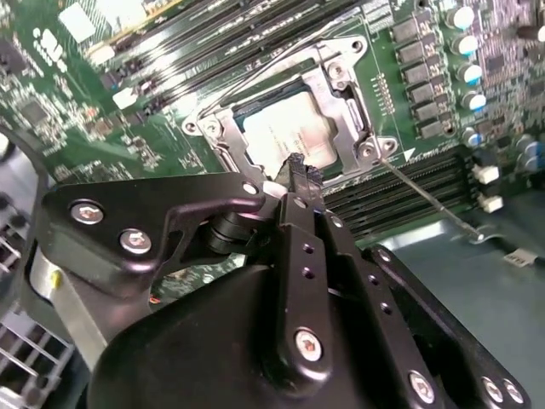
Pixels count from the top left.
**How much distance separates the camera from the spot at (199, 15)?**
Approx. 15.2 centimeters.

**Find which of the spot at (106, 58) and the spot at (374, 115) lies farther from the camera.**
The spot at (374, 115).

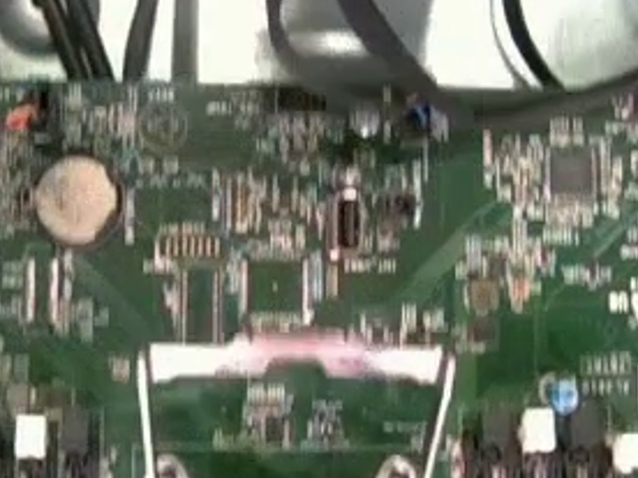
**How much distance separates the camera from the spot at (528, 243)?**
Approx. 23.3 centimeters.

